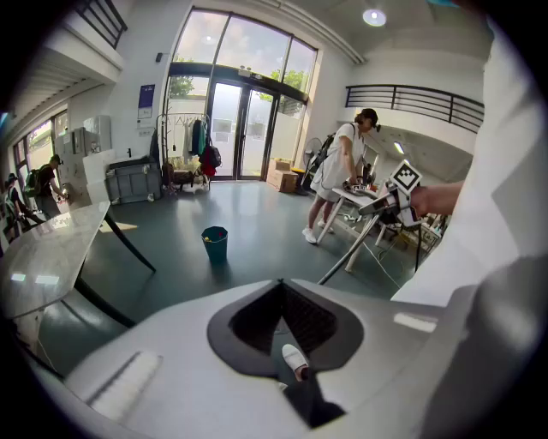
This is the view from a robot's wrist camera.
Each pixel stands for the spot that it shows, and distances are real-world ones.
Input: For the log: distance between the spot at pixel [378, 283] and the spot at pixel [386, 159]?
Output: 4.68 m
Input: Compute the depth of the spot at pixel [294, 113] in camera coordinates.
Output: 3.00 m
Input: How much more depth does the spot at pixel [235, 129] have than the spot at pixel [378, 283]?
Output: 1.47 m
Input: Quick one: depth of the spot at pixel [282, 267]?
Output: 1.21 m
